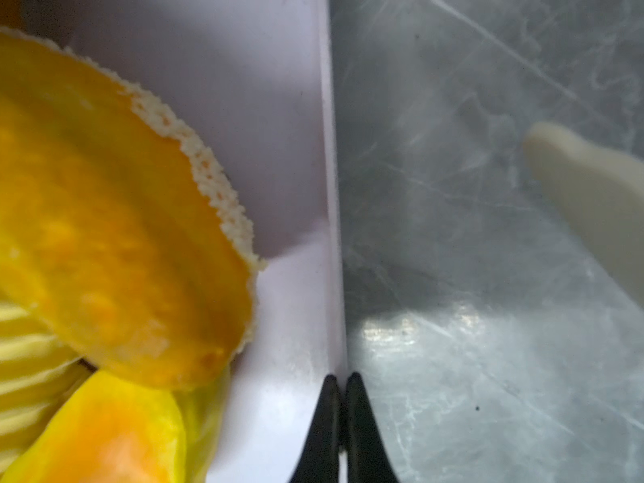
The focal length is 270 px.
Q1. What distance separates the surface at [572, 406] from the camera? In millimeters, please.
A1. The depth is 112 millimeters.

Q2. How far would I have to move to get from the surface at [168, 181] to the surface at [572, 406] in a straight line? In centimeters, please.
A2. approx 17.4 centimeters

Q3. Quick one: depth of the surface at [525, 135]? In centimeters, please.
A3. The surface at [525, 135] sits about 9.2 centimeters away.

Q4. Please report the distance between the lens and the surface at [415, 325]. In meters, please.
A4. 0.119 meters.

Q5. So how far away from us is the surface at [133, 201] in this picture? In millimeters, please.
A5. Estimated at 63 millimeters.

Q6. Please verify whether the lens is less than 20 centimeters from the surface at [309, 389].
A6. Yes.

